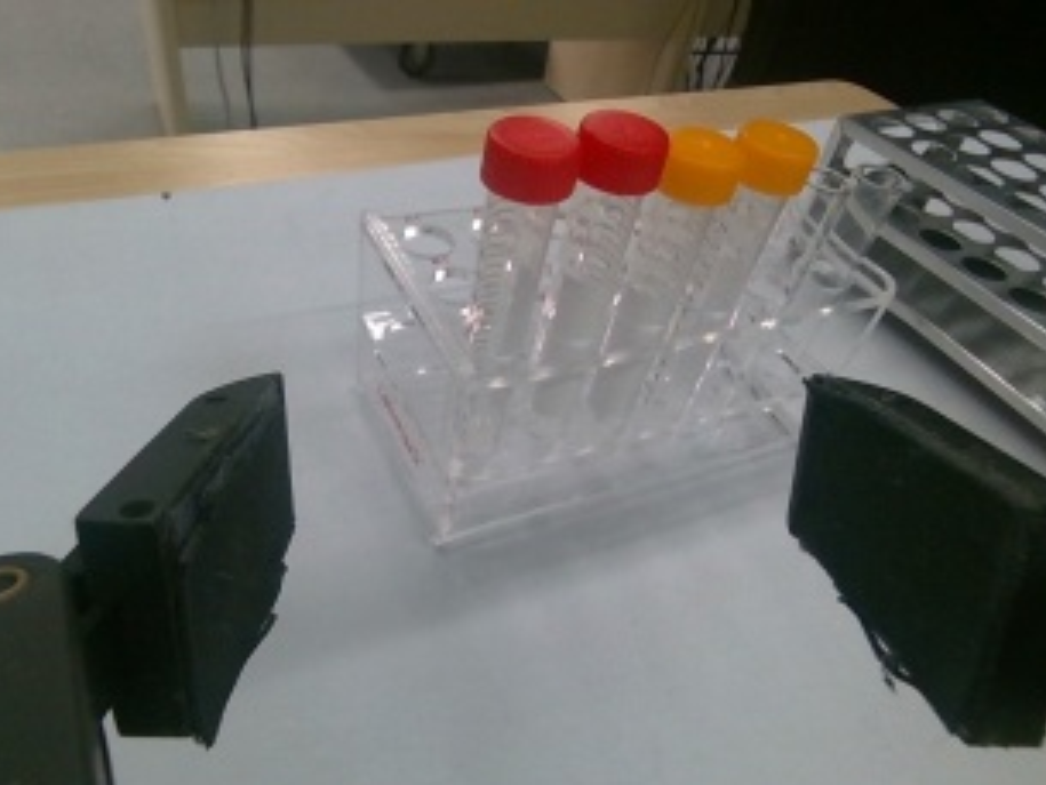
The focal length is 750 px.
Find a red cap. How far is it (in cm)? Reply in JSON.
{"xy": [529, 159], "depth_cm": 15.3}
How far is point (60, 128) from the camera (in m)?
1.84
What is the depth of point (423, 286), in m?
0.21
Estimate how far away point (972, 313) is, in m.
0.32
